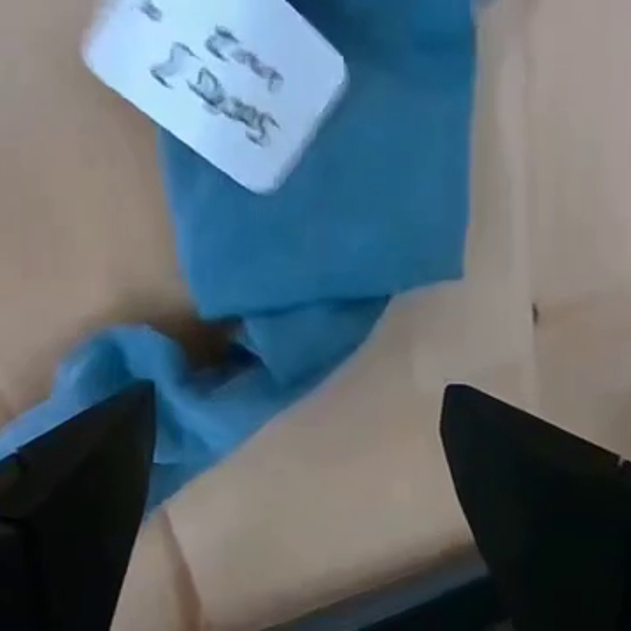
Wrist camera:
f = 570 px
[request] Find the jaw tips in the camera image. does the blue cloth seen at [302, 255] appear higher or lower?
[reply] Higher
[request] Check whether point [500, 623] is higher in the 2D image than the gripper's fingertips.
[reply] No
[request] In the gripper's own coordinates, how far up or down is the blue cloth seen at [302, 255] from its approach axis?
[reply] 21 mm up
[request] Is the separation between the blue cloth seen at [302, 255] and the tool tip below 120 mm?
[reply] Yes
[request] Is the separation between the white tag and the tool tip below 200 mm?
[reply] Yes
